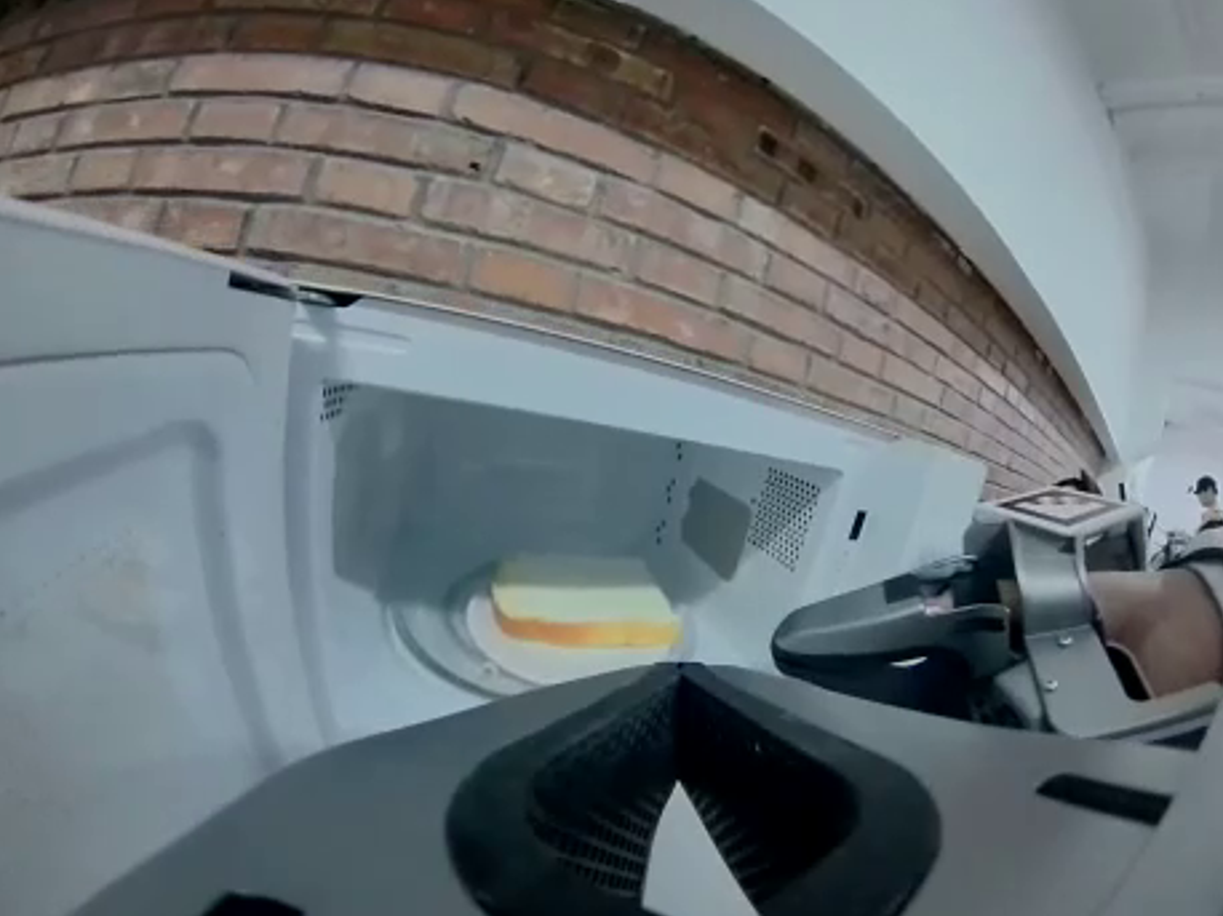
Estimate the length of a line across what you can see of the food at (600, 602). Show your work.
Actual size ≈ 13.2 cm
Edge pixels: (492, 602), (668, 602)
Apparent size = 668 − 492 = 176 px
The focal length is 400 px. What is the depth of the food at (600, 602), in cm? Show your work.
Distance = focal length × actual size / apparent size = 400 × 13.2 / 176 = 30.0 cm
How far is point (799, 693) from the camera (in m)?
0.086
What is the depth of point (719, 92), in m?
0.422
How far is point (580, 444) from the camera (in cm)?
44.1
